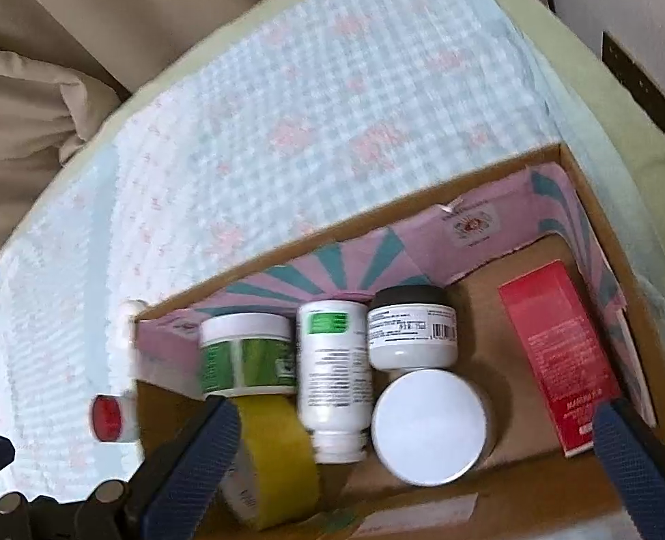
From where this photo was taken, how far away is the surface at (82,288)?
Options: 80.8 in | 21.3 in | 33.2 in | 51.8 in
21.3 in
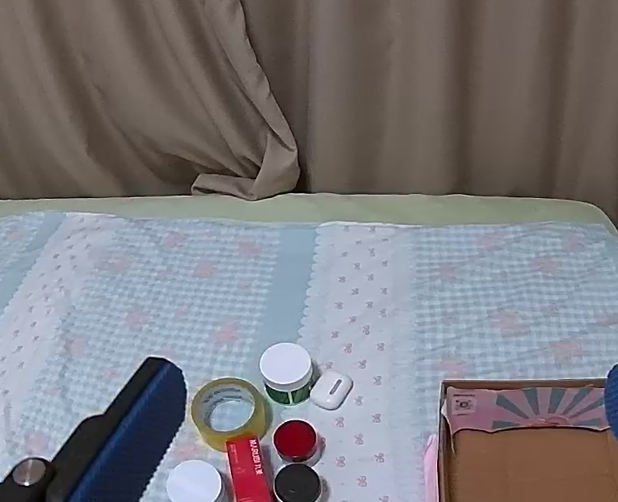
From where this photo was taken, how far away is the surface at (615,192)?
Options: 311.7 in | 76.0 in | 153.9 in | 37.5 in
37.5 in
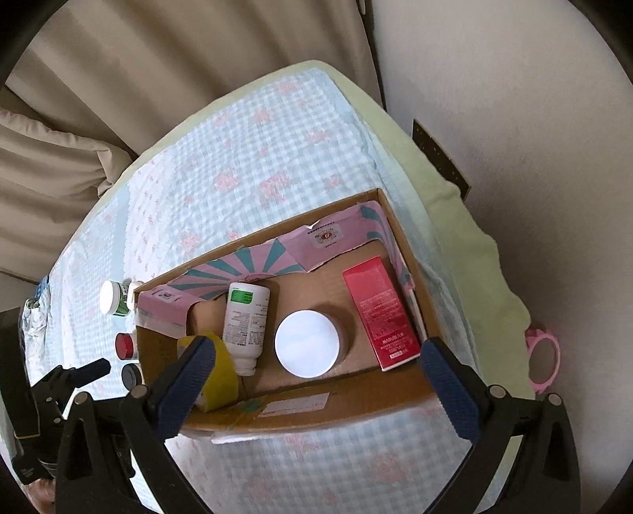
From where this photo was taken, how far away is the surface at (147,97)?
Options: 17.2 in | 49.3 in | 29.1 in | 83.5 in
17.2 in
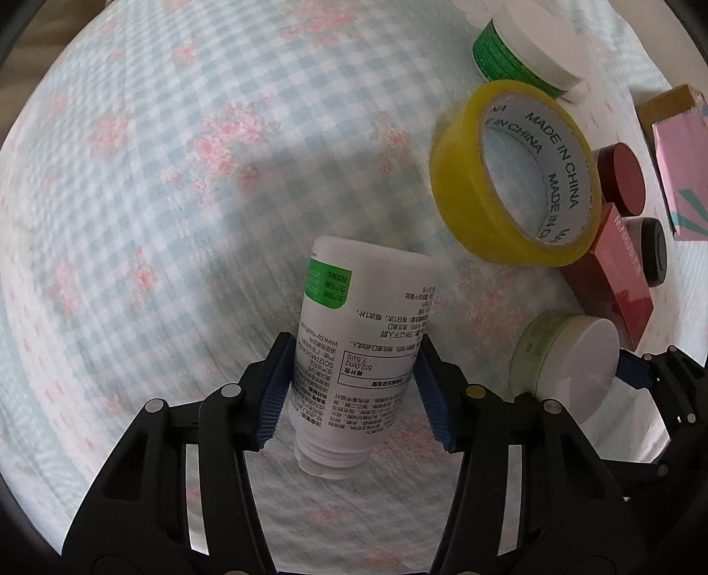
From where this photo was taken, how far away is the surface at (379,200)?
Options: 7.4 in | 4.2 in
4.2 in
